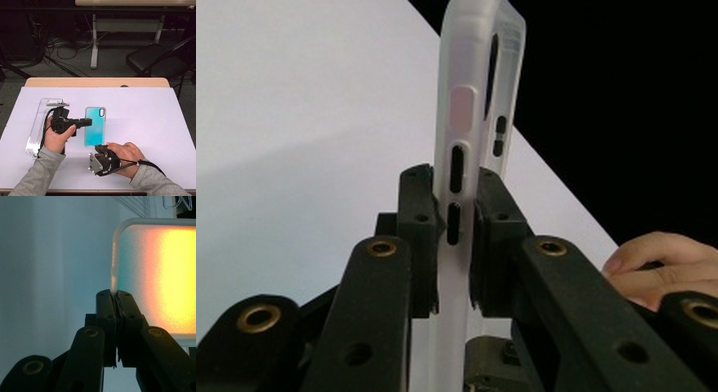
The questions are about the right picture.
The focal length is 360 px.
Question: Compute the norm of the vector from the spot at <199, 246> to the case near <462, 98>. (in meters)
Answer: 0.180 m

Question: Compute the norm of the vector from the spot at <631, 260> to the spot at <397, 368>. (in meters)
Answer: 0.186 m

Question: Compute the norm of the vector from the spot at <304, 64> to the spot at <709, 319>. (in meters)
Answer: 0.336 m

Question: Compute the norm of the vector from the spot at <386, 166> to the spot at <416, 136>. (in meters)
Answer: 0.066 m

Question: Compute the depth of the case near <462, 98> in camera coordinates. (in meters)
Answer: 0.086 m

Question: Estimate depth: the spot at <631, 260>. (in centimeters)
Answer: 20.1 cm

